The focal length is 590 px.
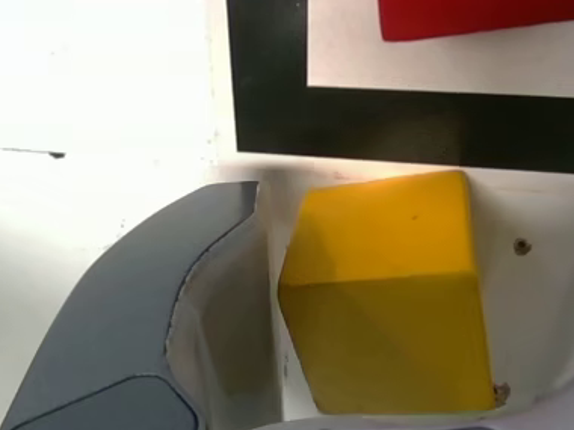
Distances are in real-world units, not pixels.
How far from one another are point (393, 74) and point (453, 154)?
0.080 ft

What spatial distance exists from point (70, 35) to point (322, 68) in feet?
0.20

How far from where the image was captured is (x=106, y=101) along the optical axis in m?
0.15

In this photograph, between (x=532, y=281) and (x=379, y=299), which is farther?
(x=532, y=281)

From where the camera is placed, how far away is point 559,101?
130 mm

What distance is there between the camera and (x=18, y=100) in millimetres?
155

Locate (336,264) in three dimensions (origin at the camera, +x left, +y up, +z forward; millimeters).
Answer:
(-10, -10, 120)

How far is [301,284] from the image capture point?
0.12 metres

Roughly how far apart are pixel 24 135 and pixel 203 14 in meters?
0.06

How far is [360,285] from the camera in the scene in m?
0.11

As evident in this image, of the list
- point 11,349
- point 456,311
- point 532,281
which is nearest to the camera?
point 456,311

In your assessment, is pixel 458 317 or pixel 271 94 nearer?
pixel 458 317

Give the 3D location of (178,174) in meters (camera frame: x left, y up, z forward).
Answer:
(0.029, 0.011, 0.158)

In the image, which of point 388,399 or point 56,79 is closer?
point 388,399

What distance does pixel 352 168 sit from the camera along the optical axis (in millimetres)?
148

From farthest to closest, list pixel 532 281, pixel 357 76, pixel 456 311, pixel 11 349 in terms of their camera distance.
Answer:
pixel 11 349
pixel 532 281
pixel 357 76
pixel 456 311

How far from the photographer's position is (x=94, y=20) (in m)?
0.14

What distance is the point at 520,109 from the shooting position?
0.13m

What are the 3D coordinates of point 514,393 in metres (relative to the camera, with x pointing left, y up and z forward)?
(-0.068, -0.054, 0.178)

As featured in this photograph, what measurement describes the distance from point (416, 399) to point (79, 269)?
11.3 cm

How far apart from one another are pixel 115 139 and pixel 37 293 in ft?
0.24

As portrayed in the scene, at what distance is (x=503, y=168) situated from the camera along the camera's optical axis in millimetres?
141

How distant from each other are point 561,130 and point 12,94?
136 millimetres
